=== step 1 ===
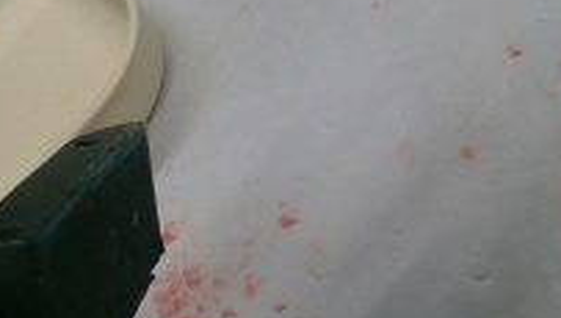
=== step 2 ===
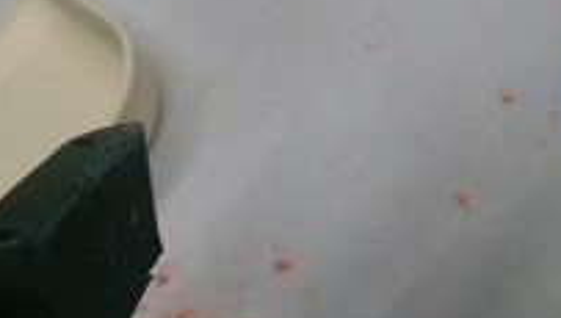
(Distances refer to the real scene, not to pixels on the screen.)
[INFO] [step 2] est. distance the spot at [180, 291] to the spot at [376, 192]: 56 millimetres.
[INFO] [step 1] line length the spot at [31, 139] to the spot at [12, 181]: 14 millimetres.
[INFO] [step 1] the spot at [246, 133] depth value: 164 millimetres.
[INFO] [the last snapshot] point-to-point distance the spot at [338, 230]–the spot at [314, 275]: 12 millimetres.
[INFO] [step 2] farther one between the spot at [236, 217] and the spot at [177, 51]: The spot at [177, 51].
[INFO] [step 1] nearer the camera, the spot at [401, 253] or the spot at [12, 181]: The spot at [401, 253].
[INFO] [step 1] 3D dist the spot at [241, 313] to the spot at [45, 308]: 70 millimetres.
